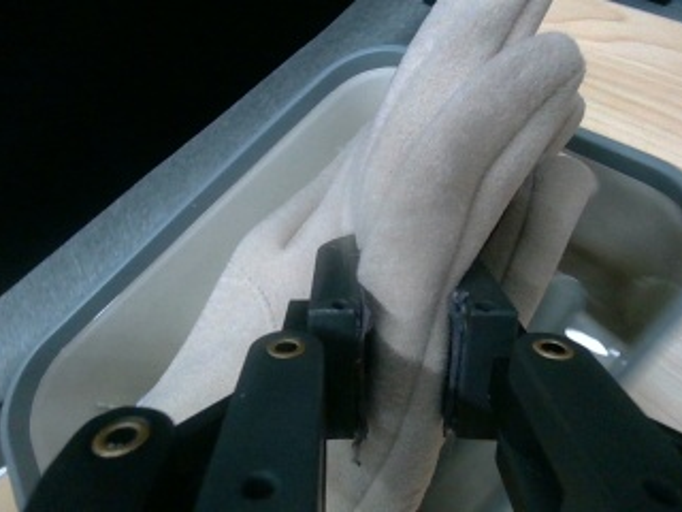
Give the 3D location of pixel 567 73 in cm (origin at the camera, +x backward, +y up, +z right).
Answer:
(-7.7, 3.1, 3.8)

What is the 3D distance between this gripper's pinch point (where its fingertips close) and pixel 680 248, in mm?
123

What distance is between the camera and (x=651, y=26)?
292 mm

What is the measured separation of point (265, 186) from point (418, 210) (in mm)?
187

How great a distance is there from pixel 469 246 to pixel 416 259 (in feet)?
0.035

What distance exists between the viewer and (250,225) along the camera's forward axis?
10.33 inches

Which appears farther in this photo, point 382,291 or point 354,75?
point 354,75

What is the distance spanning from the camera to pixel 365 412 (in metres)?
0.085

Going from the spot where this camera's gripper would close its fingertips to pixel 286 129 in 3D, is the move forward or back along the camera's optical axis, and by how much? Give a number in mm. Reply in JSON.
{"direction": "forward", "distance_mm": 136}

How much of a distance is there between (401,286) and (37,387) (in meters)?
0.226

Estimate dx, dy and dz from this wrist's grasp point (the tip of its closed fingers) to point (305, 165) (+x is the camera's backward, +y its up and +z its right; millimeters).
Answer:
(-151, 58, -30)

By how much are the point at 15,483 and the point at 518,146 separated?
24.0 centimetres

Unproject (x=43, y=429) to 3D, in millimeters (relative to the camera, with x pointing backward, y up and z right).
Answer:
(-224, -84, -144)

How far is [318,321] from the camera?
7.5 cm

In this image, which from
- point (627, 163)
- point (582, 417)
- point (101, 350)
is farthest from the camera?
point (101, 350)

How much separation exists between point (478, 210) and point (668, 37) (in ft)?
0.984

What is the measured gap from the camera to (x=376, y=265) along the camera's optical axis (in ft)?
0.271

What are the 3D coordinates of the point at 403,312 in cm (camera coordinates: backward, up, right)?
(-8.1, -1.0, 1.1)

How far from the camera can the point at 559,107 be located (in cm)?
8.0

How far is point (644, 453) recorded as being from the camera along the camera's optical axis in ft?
0.160

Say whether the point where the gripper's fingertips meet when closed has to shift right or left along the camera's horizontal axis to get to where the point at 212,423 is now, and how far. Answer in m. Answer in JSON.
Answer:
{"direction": "left", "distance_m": 0.028}

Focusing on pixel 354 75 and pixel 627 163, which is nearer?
pixel 627 163

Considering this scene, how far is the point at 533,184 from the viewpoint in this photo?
108mm

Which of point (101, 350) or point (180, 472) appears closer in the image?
point (180, 472)

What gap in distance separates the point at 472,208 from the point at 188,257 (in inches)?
7.86

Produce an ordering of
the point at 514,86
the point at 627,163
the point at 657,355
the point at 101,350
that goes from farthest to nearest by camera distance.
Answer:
the point at 101,350
the point at 657,355
the point at 627,163
the point at 514,86

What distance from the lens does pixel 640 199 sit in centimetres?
17.2
